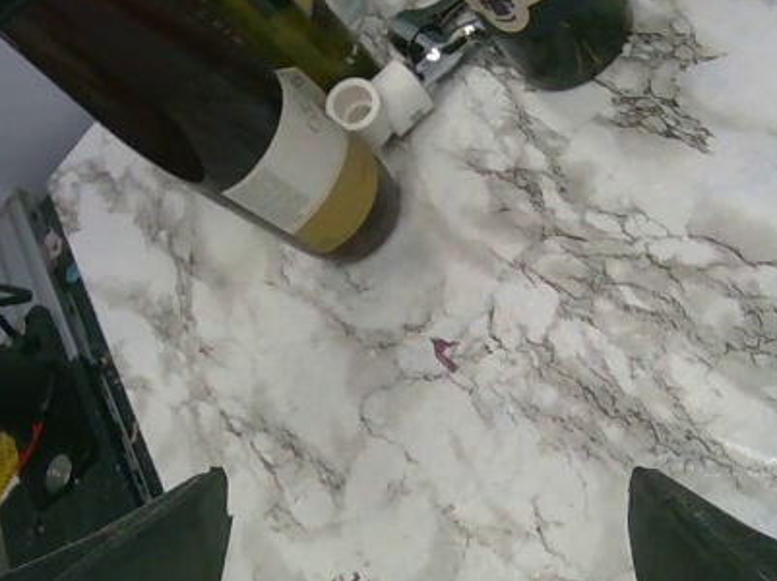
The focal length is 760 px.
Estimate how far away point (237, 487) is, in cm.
47.4
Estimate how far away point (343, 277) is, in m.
0.485
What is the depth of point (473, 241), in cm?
43.8
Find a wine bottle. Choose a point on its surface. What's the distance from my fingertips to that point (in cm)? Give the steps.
Where the fingertips would meet: at (425, 488), depth ≈ 14.9 cm
Wine bottle: at (237, 130), depth ≈ 36.6 cm
Forward = object depth - fingertip depth = 36.6 - 14.9 = 21.7 cm
Right of the fingertips ≈ -10.0 cm
Down from the fingertips ≈ -14.4 cm
Distance = √(forward² + right² + down²) = √(21.7² + (-10.0)² + (-14.4)²) = 27.9 cm
